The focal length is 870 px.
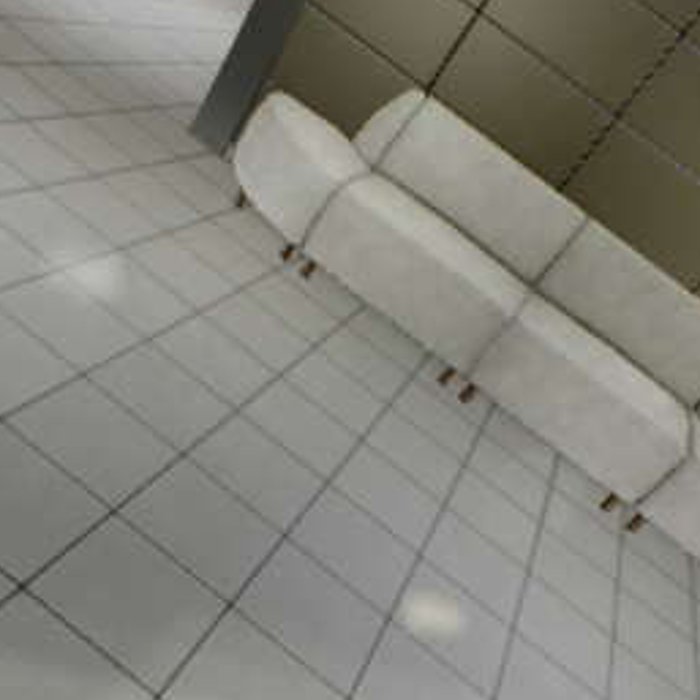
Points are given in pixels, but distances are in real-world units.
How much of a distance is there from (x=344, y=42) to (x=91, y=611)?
4251 millimetres

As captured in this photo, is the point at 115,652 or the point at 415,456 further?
the point at 415,456

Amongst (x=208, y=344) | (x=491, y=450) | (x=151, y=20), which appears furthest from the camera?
(x=151, y=20)

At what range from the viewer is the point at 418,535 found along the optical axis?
3.79 m

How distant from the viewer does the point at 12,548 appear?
246 cm

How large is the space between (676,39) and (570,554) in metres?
2.87

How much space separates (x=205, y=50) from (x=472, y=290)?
14.1 ft

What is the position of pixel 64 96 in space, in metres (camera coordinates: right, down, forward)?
(-1.74, -1.48, 5.39)

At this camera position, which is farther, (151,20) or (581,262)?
(151,20)

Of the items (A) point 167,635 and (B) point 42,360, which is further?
(B) point 42,360

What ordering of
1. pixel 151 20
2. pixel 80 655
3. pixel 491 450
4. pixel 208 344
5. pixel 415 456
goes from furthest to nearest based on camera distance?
pixel 151 20 > pixel 491 450 > pixel 415 456 > pixel 208 344 > pixel 80 655

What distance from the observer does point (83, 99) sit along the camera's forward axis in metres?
5.53

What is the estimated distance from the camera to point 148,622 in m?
2.53

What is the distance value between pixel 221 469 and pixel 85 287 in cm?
111

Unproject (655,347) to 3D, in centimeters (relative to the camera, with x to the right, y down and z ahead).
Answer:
(179, 3, 538)

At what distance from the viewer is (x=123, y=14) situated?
7.46 m

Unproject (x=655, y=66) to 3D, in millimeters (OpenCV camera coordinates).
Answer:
(1660, -1512, 5251)

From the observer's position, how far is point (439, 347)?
16.8ft

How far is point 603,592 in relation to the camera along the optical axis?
4353 millimetres

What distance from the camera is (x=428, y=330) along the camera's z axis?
16.8 feet

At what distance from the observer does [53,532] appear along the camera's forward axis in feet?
8.52

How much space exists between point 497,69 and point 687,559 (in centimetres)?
313

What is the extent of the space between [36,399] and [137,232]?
1663 millimetres
